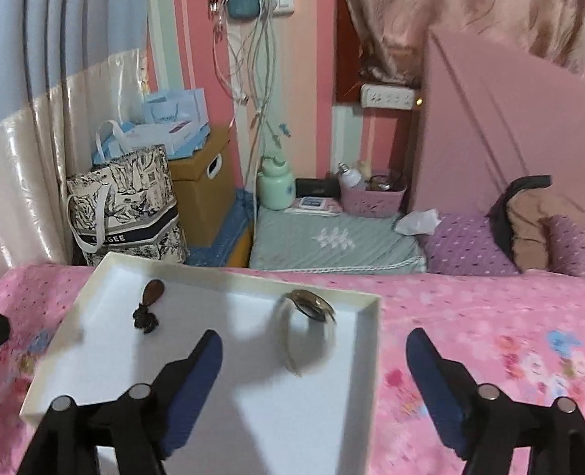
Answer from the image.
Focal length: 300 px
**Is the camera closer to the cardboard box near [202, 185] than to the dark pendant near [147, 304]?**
no

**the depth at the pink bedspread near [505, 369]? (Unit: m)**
about 0.215 m

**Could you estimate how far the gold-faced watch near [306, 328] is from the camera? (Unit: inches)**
about 11.1 in

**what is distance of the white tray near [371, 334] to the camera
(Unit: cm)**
about 25.5 cm

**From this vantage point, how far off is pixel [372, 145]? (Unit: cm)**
about 86.5 cm

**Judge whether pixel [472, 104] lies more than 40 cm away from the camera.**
yes

